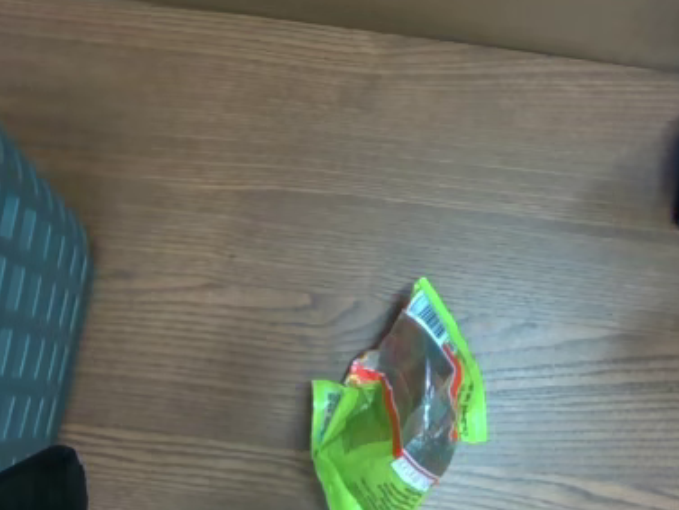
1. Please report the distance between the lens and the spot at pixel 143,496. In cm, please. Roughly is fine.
About 45 cm
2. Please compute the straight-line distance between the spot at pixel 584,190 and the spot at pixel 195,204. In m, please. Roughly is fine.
About 0.34 m
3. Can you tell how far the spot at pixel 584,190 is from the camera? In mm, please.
About 504 mm
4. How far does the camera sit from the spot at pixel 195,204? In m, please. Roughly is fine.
About 0.51 m
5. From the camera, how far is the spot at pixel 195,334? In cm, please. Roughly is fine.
About 48 cm
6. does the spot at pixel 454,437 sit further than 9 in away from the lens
Yes
